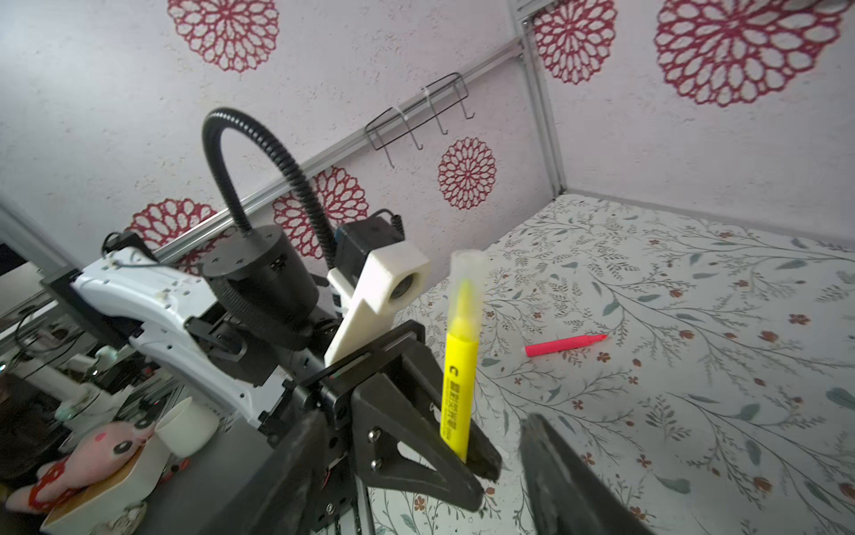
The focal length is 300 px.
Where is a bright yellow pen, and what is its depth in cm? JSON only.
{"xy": [467, 261], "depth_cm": 12.6}
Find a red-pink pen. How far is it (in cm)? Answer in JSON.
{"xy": [574, 342], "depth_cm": 45.2}
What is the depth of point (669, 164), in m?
0.58
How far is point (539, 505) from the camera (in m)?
0.08
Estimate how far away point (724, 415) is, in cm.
32.0
